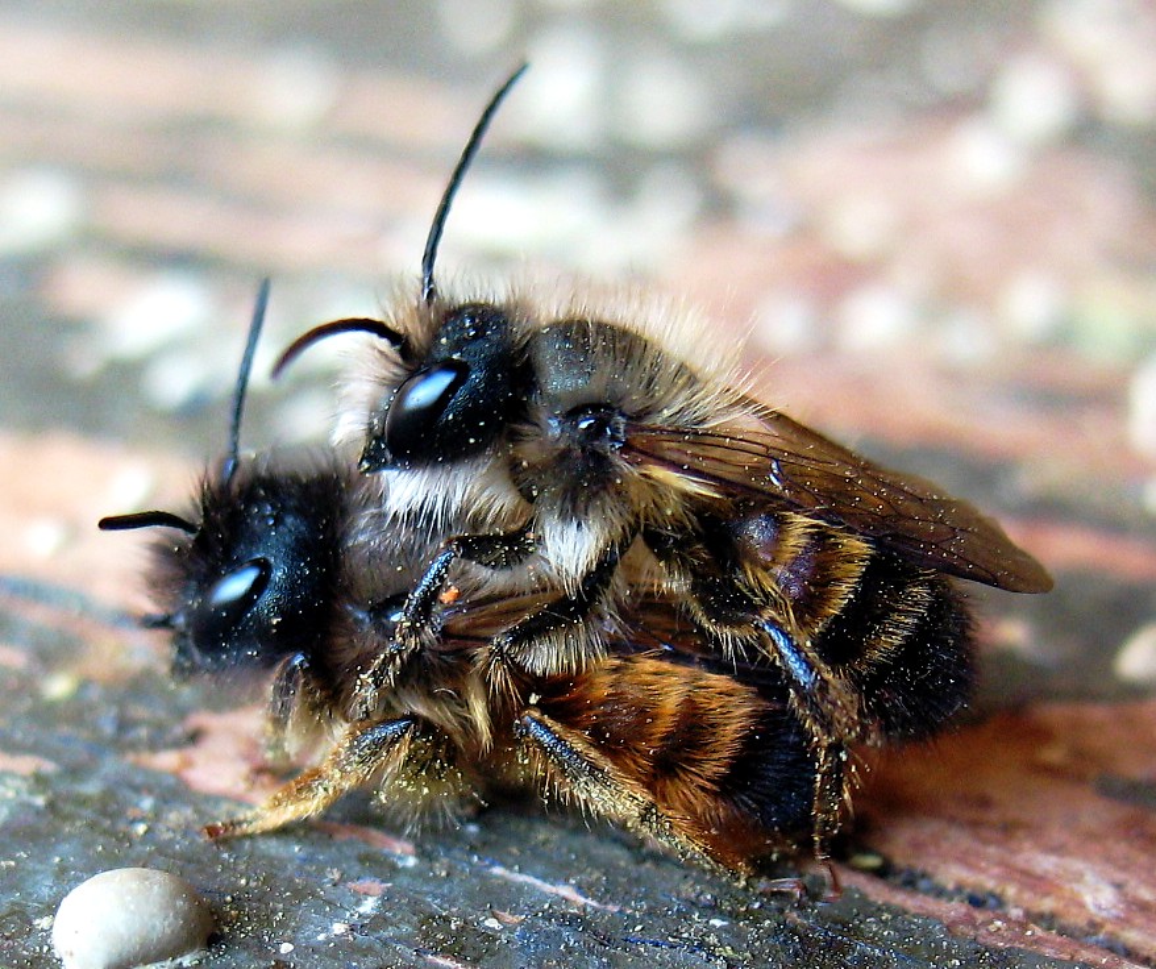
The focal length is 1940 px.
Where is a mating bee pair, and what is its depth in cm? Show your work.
Pixel: (574, 578)
Opposite edges: (107, 519), (1048, 585)
Size in pixels = √((1048 - 107)² + (585 - 519)²) = 943 px
Physical size ≈ 1.5 cm
Distance = focal length · physical size / size in pixels = 1940 · 1.5 / 943 = 3.1 cm
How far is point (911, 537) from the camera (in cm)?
3.0
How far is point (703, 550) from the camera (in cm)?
3.1
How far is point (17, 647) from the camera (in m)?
0.04
